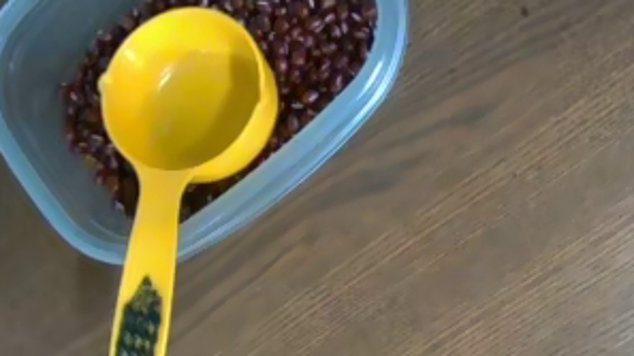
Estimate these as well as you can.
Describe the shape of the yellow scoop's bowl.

The scoop's bowl is round.

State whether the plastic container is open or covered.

Open, with no lid on

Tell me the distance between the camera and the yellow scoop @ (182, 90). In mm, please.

Maybe 287 mm.

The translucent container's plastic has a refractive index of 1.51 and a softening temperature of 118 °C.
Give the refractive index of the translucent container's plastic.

1.51

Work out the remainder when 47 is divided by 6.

5

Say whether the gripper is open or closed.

Can't tell, no gripper is visible

